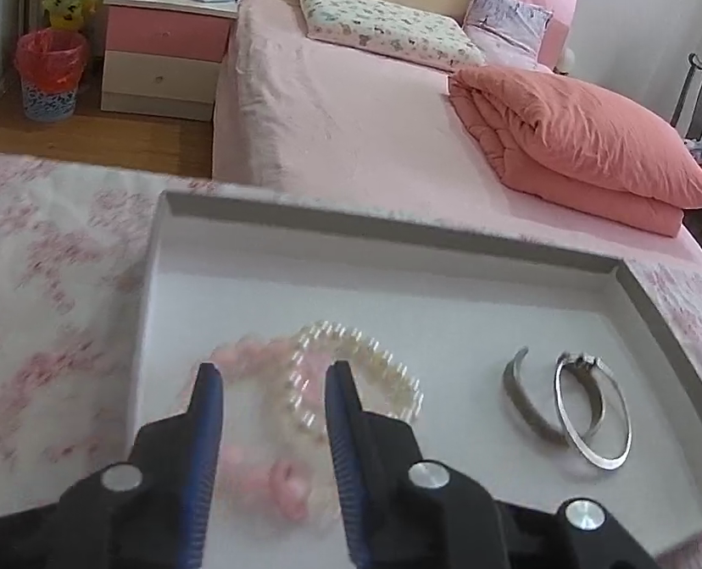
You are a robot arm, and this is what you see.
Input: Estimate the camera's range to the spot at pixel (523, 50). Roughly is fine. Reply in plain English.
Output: The camera sees the spot at pixel (523, 50) at a depth of 2006 mm.
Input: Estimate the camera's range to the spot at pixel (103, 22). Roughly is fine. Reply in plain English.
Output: The camera sees the spot at pixel (103, 22) at a depth of 1597 mm.
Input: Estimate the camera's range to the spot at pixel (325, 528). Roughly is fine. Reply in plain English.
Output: The camera sees the spot at pixel (325, 528) at a depth of 184 mm.
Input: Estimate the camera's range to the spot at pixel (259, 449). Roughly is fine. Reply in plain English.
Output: The camera sees the spot at pixel (259, 449) at a depth of 198 mm.
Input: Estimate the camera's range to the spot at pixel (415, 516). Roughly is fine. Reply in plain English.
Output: The camera sees the spot at pixel (415, 516) at a depth of 77 mm.
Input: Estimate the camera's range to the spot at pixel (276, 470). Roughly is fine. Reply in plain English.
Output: The camera sees the spot at pixel (276, 470) at a depth of 180 mm.
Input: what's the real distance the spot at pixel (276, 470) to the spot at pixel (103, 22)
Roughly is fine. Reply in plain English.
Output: The spot at pixel (103, 22) lies at a distance from the spot at pixel (276, 470) of about 1964 mm.
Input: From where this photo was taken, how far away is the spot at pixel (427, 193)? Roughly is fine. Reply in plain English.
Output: From the viewpoint of this photo, the spot at pixel (427, 193) is 1055 mm away.
